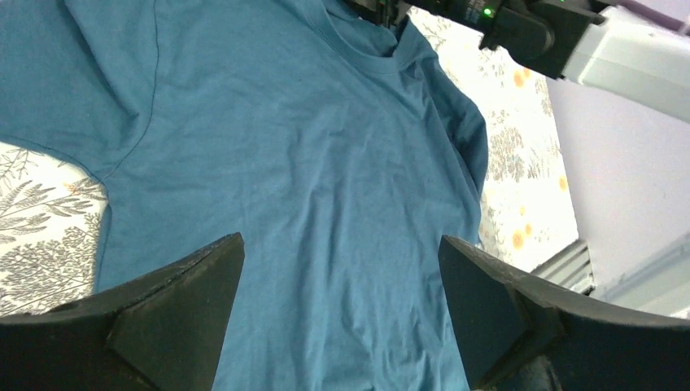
Question: Please tell me the depth of the surface at (x=412, y=133) as seen from the camera. A rough figure will do.
Answer: 0.47 m.

Question: Check whether the distance from the camera to the surface at (x=303, y=121) is below 0.71 m.
Answer: yep

Question: How much is the distance from the surface at (x=412, y=133) to the surface at (x=303, y=121)? A rough figure will do.
Answer: They're about 0.16 m apart.

Question: quick q: the surface at (x=259, y=195) farther from cam than the surface at (x=358, y=198)?
Answer: nope

